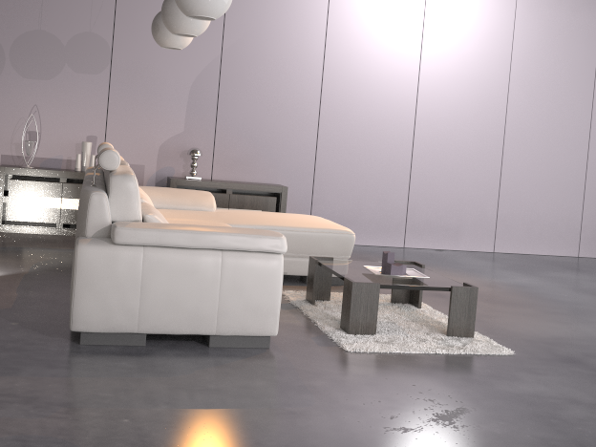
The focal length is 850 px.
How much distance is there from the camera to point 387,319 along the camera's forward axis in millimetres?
4799

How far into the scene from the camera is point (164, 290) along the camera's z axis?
12.5 feet

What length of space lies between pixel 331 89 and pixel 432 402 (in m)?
5.28

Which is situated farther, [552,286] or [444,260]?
[444,260]

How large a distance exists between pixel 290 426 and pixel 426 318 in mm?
2150

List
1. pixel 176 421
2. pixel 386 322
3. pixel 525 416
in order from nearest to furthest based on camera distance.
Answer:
pixel 176 421
pixel 525 416
pixel 386 322

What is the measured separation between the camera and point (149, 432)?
2.77 meters

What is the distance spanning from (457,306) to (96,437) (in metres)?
2.32

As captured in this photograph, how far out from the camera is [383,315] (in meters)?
4.90

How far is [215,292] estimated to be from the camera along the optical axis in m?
3.85

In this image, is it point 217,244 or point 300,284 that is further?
point 300,284

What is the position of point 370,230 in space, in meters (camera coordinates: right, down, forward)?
(0.72, 0.07, 8.46)

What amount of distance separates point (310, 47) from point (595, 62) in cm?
313

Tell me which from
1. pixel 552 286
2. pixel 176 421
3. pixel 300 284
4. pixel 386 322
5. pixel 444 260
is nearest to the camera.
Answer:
pixel 176 421

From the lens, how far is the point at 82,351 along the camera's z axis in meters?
3.66

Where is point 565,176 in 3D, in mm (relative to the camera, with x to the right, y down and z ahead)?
(2849, -502, 8901)

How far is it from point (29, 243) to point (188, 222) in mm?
1955

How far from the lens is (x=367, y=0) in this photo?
323 inches

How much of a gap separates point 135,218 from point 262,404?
4.16 feet

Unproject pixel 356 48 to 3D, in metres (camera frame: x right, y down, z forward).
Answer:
(0.58, -1.72, 8.22)

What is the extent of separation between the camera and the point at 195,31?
200 inches

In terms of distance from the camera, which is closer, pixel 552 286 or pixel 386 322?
pixel 386 322

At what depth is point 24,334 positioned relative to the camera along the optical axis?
3.88 meters
